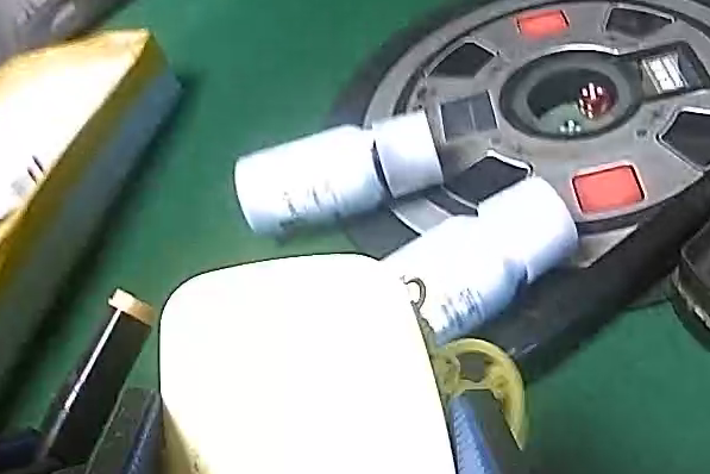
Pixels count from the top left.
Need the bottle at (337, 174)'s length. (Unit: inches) Roughly 3.0in
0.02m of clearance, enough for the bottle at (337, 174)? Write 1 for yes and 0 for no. 0
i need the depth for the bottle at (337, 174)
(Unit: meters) Roughly 0.269m
